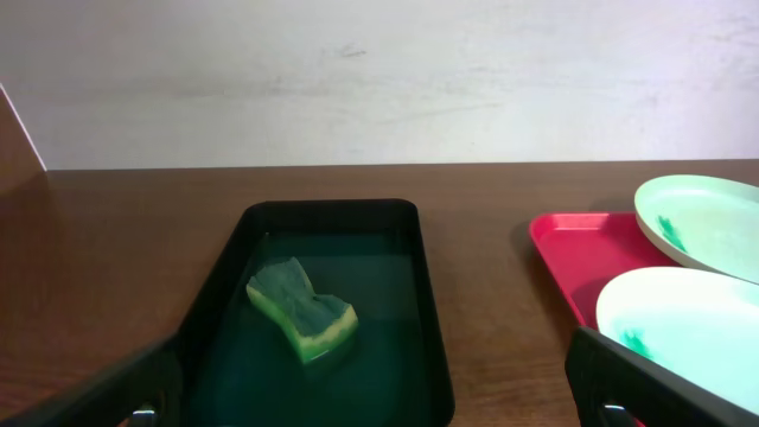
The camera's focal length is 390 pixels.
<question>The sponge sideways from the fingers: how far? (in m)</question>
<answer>0.051 left</answer>
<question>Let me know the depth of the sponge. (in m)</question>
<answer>0.303</answer>
